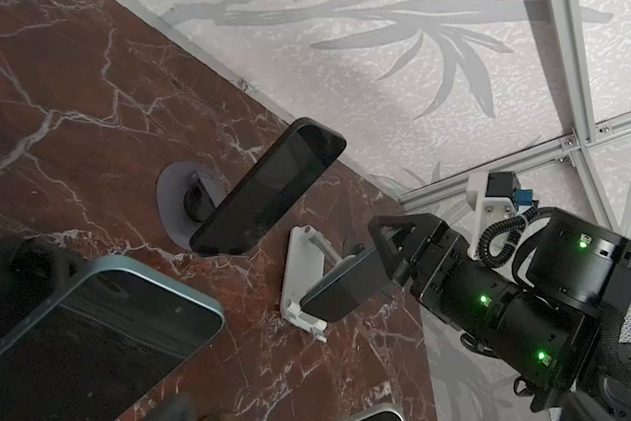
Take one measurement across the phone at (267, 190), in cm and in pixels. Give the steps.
True size ≈ 14.9 cm
Edge pixels: (207, 254), (326, 128)
Size in the image = sqrt((326 - 207)^2 + (254 - 128)^2) = 173 px
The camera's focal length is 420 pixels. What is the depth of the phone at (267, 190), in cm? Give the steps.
Distance = focal length * true size / size in the image = 420 * 14.9 / 173 = 36.2 cm
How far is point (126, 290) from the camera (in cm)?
17.8
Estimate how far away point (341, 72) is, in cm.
59.5
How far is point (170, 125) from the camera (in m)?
0.41
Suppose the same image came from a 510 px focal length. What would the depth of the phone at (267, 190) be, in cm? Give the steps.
Distance = focal length * true size / size in the image = 510 * 14.9 / 173 = 43.9 cm
